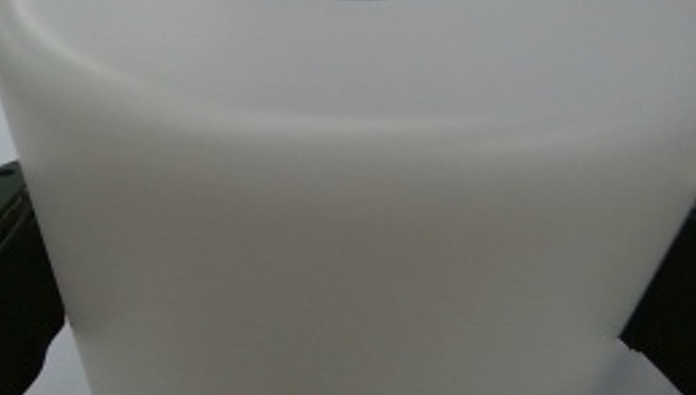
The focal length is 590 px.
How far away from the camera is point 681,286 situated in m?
0.078

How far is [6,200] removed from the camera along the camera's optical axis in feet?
0.243

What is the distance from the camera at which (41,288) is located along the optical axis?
77mm

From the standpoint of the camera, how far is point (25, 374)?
76 millimetres

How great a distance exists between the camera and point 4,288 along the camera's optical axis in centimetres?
6.9

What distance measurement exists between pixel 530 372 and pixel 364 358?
1.8cm

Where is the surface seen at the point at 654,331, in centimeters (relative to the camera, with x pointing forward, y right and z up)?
(8.3, 3.9, -1.7)

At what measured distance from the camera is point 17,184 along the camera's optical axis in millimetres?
77

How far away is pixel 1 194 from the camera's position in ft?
0.246

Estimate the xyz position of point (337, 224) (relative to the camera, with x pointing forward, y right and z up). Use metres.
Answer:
(0.047, -0.001, -0.002)

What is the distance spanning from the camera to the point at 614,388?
0.609ft

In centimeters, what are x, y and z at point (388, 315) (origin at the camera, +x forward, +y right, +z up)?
(5.3, 0.3, -1.0)

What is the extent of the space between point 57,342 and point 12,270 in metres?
0.127

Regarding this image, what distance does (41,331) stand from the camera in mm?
79
